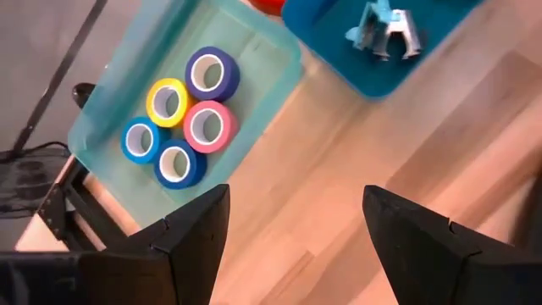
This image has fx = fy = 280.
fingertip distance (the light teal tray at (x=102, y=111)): 33.3 cm.
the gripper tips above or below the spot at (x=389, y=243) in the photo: Above.
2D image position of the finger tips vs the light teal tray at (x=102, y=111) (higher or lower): Lower.
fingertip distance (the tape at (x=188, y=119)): 25.0 cm.
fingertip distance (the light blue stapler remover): 22.0 cm.
